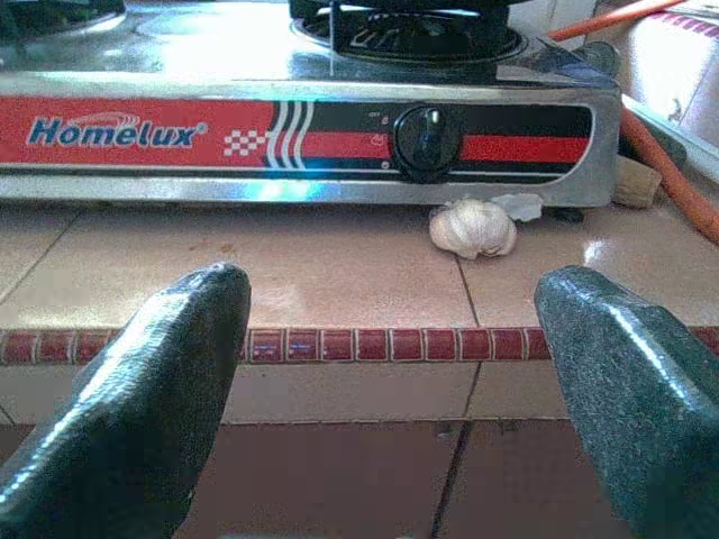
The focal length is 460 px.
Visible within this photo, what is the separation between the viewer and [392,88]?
30.3cm

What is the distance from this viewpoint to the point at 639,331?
2.72 inches

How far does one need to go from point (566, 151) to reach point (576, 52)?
0.591ft

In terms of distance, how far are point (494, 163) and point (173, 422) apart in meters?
0.285

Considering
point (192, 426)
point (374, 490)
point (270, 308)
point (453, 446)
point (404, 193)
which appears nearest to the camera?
point (192, 426)

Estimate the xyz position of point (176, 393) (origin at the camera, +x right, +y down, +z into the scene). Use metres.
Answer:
(-0.026, 0.019, 0.066)

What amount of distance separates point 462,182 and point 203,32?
0.294 meters

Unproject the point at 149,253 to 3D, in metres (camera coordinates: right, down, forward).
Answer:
(-0.138, -0.007, 0.309)

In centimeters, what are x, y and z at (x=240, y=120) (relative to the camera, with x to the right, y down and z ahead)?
(-7.5, -9.4, 30.1)

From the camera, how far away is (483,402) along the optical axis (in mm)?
281

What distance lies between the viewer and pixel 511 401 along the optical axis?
0.920ft

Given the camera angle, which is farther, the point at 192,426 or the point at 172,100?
the point at 172,100

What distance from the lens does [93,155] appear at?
30.4 cm

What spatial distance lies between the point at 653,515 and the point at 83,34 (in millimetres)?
501

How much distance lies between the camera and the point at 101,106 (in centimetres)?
30.0

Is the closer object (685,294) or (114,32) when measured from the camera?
(685,294)

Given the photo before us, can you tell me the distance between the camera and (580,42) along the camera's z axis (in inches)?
23.13

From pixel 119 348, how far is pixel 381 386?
0.216 meters

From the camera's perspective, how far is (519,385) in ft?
0.886

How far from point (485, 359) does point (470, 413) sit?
0.054 metres

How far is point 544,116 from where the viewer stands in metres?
0.304

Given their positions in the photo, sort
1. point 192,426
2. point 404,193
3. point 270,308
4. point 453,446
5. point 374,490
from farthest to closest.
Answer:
point 374,490 > point 453,446 > point 404,193 > point 270,308 > point 192,426

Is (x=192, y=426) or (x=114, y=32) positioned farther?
(x=114, y=32)
